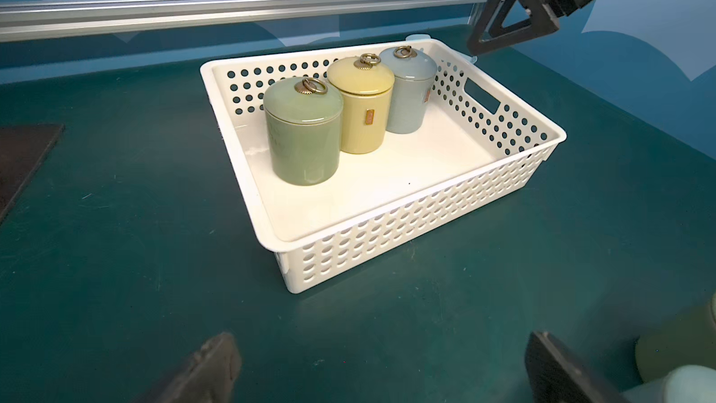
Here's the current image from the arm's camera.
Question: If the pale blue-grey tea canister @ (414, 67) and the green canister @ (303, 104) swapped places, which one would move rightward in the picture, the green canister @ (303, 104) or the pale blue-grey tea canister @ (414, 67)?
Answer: the green canister

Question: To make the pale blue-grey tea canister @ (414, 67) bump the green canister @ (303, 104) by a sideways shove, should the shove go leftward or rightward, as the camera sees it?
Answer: leftward

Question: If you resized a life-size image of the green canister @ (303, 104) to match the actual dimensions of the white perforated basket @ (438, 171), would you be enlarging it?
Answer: yes

